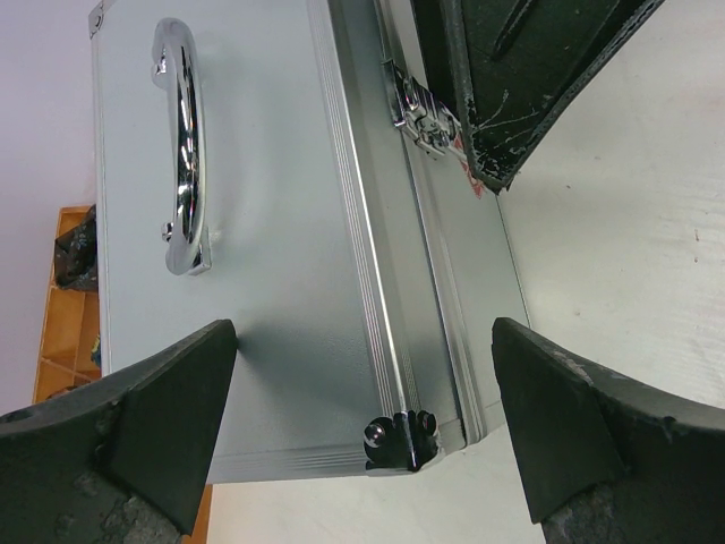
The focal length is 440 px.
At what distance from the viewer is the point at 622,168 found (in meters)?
0.233

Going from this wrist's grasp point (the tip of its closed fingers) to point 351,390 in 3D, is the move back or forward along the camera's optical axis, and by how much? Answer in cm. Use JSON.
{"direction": "back", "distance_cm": 2.4}

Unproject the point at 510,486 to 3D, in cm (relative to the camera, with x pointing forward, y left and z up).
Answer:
(24.7, -7.9, -12.1)

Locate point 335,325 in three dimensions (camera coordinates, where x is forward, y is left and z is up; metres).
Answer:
(0.132, 0.010, -0.016)

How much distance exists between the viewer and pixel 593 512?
83mm

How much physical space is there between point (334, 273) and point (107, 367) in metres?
0.125

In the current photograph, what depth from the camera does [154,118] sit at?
195 millimetres

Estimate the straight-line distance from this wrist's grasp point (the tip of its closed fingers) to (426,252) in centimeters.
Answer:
3.4

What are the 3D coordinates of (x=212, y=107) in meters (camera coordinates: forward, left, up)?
(0.175, 0.063, 0.065)

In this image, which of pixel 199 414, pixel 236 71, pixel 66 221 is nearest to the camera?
pixel 199 414

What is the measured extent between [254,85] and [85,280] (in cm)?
33.3

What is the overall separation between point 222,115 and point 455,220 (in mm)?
101

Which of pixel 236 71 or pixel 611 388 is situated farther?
pixel 236 71

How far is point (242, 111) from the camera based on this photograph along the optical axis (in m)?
0.165

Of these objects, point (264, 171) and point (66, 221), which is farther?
point (66, 221)

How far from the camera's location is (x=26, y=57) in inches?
18.14

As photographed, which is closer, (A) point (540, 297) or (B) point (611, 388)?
(B) point (611, 388)

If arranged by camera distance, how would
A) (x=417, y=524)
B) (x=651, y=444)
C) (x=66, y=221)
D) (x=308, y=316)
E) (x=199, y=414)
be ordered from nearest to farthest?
(x=651, y=444) < (x=199, y=414) < (x=308, y=316) < (x=417, y=524) < (x=66, y=221)

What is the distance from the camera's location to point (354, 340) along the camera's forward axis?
128 millimetres

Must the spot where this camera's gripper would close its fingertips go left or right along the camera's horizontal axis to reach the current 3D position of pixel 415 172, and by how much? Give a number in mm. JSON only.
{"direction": "right", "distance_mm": 19}

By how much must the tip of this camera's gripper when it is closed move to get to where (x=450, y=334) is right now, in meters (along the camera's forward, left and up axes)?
(0.001, -0.030, -0.002)

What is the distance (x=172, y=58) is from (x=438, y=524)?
11.03 inches

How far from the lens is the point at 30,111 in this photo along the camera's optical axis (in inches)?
18.59

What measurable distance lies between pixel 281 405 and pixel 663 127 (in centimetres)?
23.0

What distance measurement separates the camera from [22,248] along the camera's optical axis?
0.493 meters

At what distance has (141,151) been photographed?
19.7 centimetres

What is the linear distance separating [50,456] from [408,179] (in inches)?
4.89
